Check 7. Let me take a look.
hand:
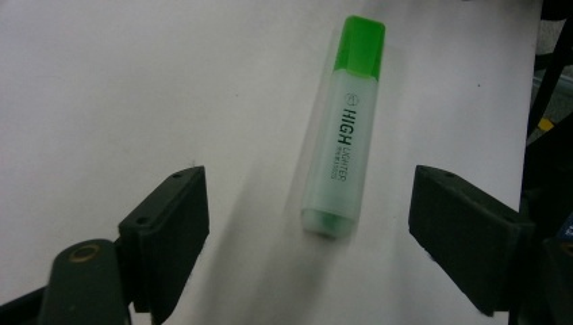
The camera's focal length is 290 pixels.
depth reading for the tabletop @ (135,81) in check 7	0.152 m
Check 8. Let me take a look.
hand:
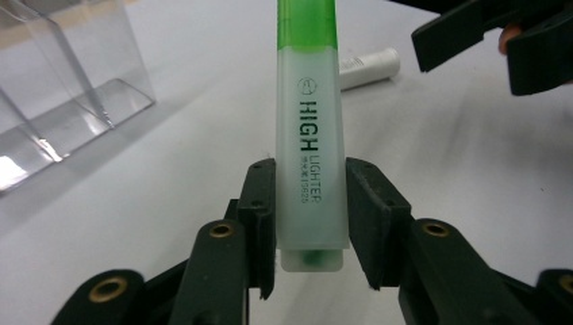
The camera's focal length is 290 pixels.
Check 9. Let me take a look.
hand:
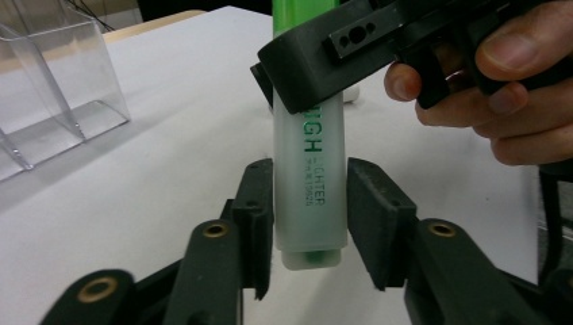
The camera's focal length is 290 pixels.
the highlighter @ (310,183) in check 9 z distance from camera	0.088 m
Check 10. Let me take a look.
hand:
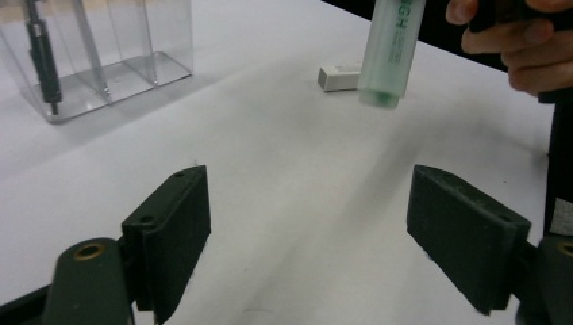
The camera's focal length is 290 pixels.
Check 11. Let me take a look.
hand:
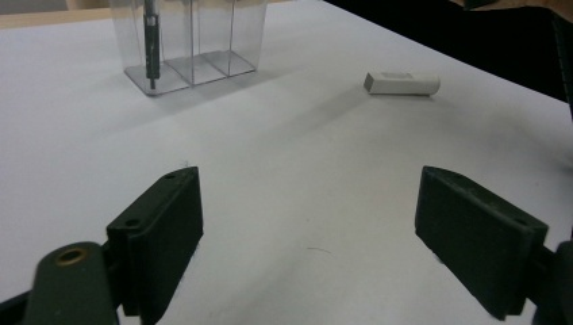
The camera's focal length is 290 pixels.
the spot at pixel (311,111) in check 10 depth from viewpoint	0.277 m
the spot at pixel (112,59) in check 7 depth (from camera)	0.155 m
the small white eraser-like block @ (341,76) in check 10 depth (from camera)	0.296 m
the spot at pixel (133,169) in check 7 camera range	0.135 m
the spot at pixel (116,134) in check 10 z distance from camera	0.216 m
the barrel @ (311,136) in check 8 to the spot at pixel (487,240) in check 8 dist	0.154 m
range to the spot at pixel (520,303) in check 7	0.066 m
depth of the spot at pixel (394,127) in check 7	0.157 m
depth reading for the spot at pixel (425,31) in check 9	0.099 m
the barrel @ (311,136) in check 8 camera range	0.089 m
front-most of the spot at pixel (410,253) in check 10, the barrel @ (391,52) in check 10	the barrel @ (391,52) in check 10
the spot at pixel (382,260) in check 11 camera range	0.181 m
